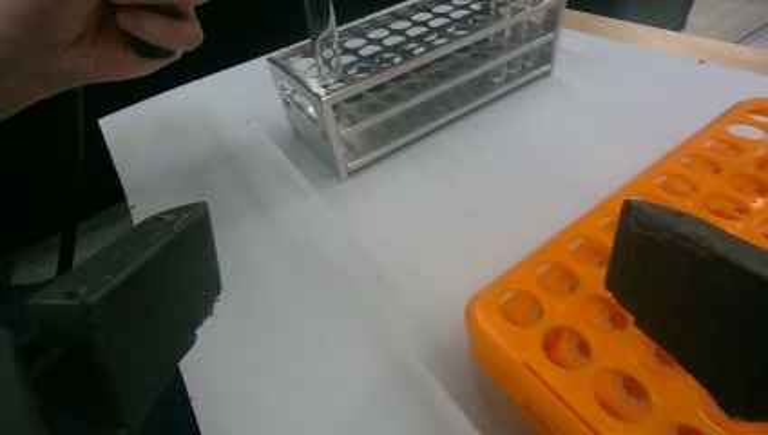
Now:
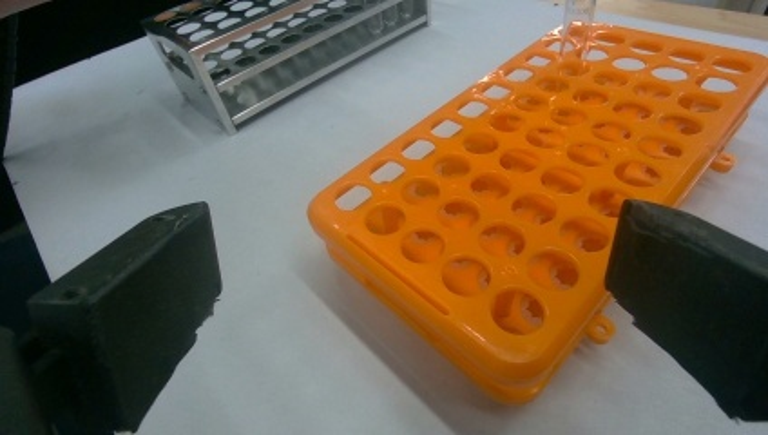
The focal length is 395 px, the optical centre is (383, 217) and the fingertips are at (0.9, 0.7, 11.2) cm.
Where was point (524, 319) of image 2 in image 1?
out of view
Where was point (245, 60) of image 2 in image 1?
[366, 106]
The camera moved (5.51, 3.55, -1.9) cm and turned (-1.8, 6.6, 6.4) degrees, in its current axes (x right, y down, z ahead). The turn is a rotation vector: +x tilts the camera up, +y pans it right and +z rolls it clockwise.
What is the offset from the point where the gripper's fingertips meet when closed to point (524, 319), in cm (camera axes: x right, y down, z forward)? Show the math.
Same point in image 1: out of view, so can't triangulate
Estimated depth: about 14.1 cm
Right of the camera = (x - centre x) * depth / focal length = (524 - 383) * 14.1 / 395 = 5.0 cm
Down from the camera = (y - centre y) * depth / focal length = (319 - 217) * 14.1 / 395 = 3.6 cm
Offset = (right, down, depth) - fingertips = (5.0, 3.6, 14.1) - (0.9, 0.7, 11.2) = (4.1, 2.9, 2.9) cm
Between the fingers? no
